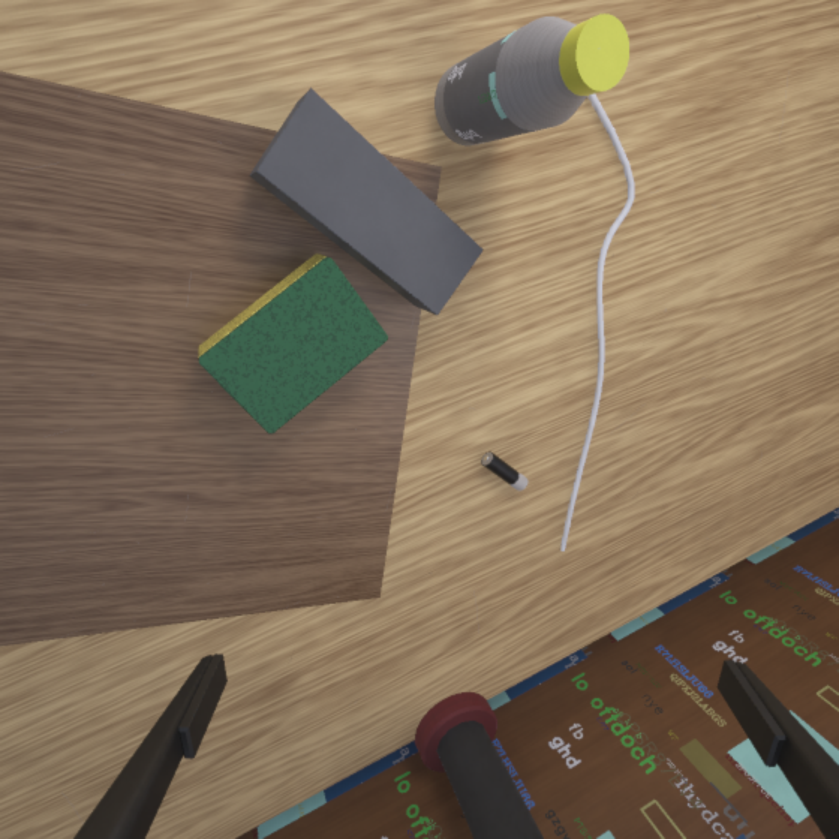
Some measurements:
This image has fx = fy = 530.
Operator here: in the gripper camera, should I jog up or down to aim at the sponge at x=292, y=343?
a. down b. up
b.
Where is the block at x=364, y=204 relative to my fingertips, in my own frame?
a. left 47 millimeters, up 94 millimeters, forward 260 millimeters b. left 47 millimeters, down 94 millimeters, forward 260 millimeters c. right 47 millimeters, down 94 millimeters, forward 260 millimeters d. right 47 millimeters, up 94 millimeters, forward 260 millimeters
a.
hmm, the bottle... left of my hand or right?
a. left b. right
b.
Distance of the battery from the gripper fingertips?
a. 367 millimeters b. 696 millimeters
a.
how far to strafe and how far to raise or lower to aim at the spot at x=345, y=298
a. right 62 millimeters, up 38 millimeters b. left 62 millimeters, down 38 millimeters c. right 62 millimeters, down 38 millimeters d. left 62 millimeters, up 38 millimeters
d.
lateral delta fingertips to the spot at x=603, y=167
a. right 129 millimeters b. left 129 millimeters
a.
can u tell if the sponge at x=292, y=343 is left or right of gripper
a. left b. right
a.
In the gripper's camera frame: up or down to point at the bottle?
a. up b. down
a.
